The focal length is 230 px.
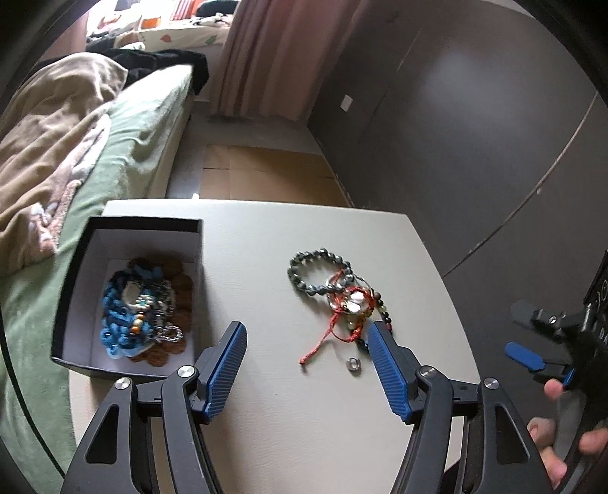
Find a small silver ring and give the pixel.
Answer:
[354,365]

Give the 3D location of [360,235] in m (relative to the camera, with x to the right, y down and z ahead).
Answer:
(0.071, -0.037, 0.294)

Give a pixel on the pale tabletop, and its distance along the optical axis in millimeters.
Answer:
(266,399), 157 millimeters

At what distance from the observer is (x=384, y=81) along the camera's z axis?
75.4 centimetres

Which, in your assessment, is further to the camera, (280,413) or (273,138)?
(273,138)

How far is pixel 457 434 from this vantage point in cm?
17.1

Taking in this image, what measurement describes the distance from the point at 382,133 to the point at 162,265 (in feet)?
3.172

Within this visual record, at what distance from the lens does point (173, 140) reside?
640 mm

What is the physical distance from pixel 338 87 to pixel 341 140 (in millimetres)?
379

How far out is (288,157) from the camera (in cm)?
116.0

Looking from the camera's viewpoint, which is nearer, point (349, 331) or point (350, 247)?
point (349, 331)

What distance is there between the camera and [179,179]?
844mm

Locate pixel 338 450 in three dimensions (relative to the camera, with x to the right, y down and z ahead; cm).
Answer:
(2.6, 15.2, 14.5)

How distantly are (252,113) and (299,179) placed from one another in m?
0.665

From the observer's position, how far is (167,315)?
0.486 ft

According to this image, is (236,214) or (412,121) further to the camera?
(412,121)

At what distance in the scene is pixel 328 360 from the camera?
0.628 feet

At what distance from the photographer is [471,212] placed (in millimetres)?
530

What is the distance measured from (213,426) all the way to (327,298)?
156 mm
